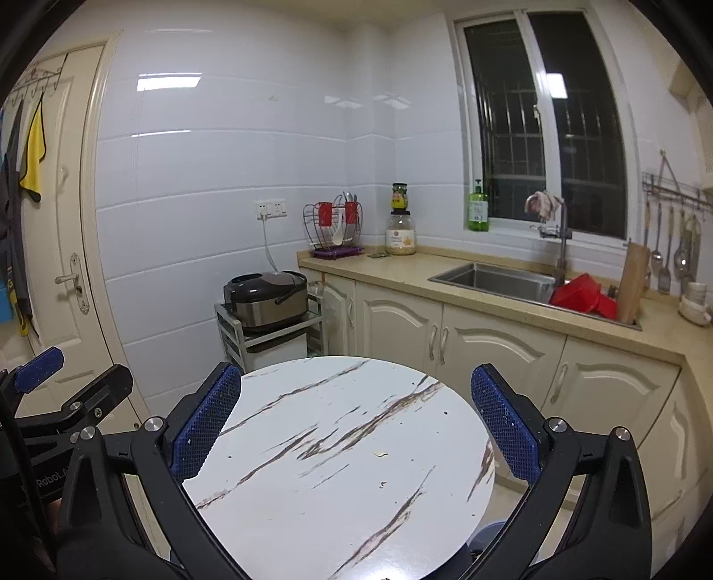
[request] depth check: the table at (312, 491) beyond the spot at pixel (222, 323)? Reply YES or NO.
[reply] NO
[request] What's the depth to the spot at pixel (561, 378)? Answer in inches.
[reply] 24.1 inches
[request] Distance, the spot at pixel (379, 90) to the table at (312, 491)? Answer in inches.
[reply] 70.9 inches
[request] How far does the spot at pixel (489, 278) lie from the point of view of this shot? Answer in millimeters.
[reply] 1145 millimeters
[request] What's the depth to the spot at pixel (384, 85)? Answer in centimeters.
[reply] 135.1 centimeters
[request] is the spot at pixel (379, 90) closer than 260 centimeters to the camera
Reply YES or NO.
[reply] YES
